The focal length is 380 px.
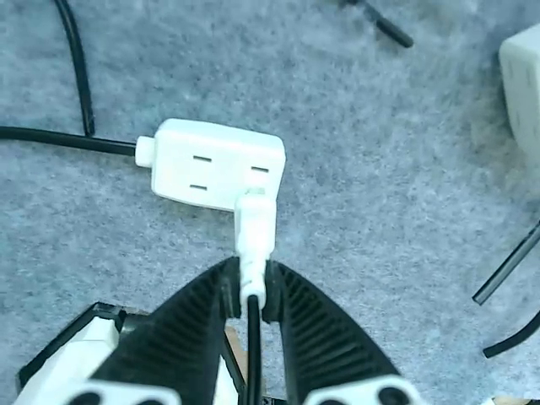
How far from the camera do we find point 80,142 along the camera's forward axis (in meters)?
0.154

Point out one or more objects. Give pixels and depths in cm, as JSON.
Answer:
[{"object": "white plug", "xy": [254, 232], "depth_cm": 13.0}, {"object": "white outlet block", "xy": [212, 161], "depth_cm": 14.2}]

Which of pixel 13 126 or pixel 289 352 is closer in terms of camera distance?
pixel 289 352

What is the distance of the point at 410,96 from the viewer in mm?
151

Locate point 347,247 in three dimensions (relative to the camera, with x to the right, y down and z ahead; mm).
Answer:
(33, 22, 185)

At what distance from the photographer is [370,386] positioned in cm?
7.7

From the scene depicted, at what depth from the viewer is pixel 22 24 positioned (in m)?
0.135

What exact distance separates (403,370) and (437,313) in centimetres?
4.6

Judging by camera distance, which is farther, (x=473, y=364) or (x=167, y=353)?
(x=473, y=364)

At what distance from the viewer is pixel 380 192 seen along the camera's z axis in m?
0.171

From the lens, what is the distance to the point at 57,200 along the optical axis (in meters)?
0.169

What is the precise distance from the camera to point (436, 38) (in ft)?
0.465

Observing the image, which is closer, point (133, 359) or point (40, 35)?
point (133, 359)

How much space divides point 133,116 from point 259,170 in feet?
0.182

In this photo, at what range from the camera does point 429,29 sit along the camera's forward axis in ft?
0.459

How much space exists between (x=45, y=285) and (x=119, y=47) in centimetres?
12.4

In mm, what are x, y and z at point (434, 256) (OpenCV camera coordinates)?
(76, 27, 188)

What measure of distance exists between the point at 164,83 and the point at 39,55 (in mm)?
46
